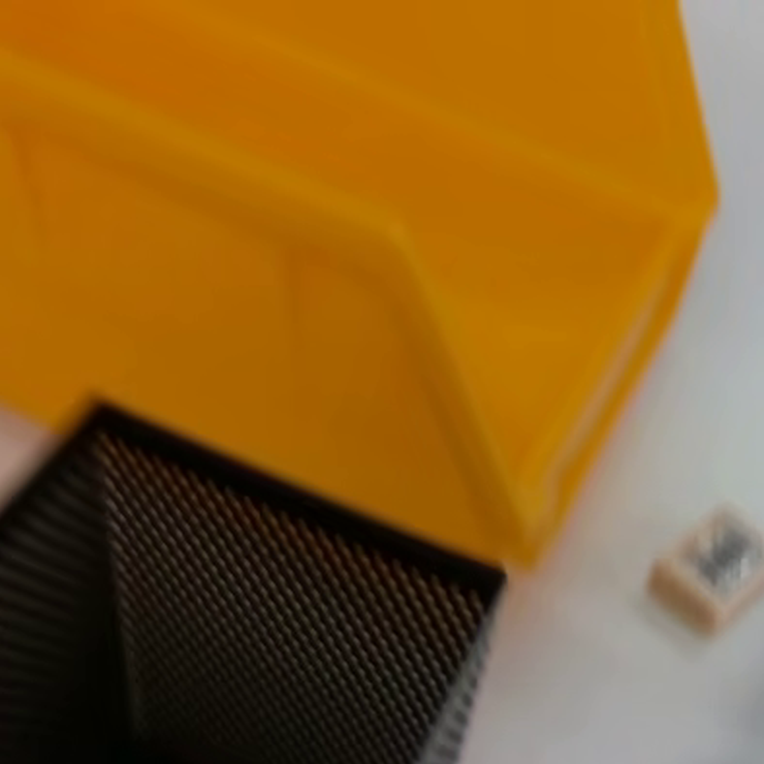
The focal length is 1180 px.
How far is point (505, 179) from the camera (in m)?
0.347
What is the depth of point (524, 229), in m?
0.354
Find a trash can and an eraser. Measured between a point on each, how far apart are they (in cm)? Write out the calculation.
Trash can: pixel (183, 689), depth ≈ 23.7 cm
Eraser: pixel (726, 563), depth ≈ 31.3 cm
Offset in the image plane ≈ 12.5 cm
Depth offset = 31.3 − 23.7 = 7.6 cm
Distance = √(offset in the image plane² + depth offset²) = √(12.5² + 7.6²) = 14.6 cm
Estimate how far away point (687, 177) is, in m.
0.327
